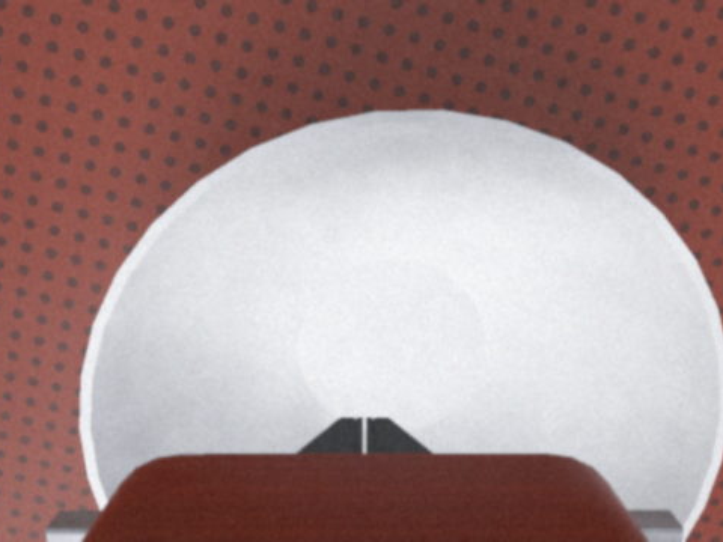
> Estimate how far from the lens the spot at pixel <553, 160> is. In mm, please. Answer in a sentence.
From where the picture was taken, the spot at pixel <553, 160> is about 160 millimeters away.
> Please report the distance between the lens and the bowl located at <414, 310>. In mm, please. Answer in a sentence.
The distance between the lens and the bowl located at <414, 310> is 238 millimeters.
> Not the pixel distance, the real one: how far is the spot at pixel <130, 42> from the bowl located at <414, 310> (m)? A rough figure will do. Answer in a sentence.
Measured point to point, the spot at pixel <130, 42> and the bowl located at <414, 310> are 0.15 meters apart.
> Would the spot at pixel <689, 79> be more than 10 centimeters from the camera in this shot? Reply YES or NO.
YES
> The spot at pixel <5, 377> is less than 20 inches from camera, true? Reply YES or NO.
YES
